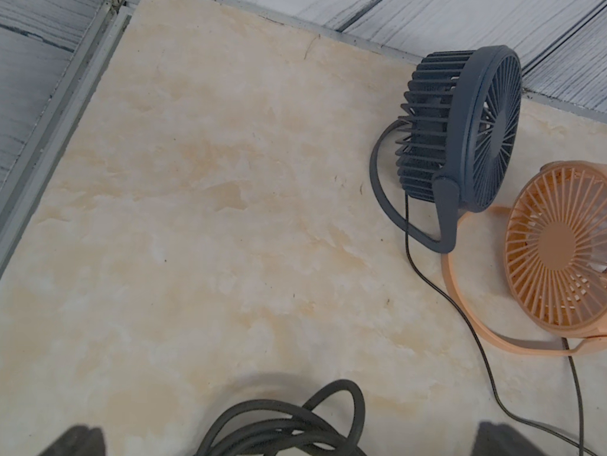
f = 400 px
[INFO] distance, fingertips to the orange desk fan near column 604, row 225: 29.2 centimeters
[INFO] sideways offset of the dark navy fan near column 459, row 122 from fingertips: right: 13.3 centimeters
[INFO] the dark navy fan near column 459, row 122 ahead of fingertips along the tool axis: 22.6 centimeters
